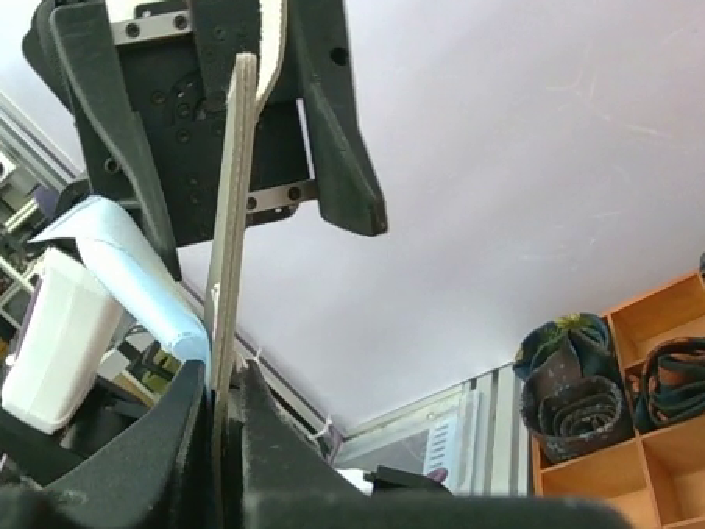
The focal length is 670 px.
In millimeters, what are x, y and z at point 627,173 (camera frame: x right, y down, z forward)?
(247, -82, 656)

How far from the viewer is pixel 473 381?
2.722 feet

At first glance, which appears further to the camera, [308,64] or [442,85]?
[442,85]

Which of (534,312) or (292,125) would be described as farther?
(534,312)

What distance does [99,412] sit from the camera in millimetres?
533

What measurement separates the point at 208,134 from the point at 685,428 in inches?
16.95

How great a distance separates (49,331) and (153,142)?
22.8cm

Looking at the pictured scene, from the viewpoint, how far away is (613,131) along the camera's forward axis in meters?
0.637

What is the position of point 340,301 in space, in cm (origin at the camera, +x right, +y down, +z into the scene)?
(-1.7, 4.5, 81.2)

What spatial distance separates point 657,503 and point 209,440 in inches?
18.98

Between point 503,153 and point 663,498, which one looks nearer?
point 663,498

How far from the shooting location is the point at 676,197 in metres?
0.659

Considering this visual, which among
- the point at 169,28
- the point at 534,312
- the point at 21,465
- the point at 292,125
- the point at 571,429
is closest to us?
the point at 169,28

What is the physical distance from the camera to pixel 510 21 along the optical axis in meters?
0.602

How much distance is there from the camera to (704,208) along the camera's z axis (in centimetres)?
65.9

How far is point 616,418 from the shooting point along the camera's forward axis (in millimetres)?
548

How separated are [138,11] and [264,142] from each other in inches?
2.90

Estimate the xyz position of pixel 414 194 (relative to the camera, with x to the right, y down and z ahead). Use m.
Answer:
(0.060, -0.072, 0.712)

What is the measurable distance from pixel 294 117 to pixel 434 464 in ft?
1.849

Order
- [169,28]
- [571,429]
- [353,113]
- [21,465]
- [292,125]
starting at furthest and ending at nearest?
[571,429] → [21,465] → [292,125] → [169,28] → [353,113]

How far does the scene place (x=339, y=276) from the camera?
0.791 m

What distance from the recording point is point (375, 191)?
8.65 inches

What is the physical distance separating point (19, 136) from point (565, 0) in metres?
0.595
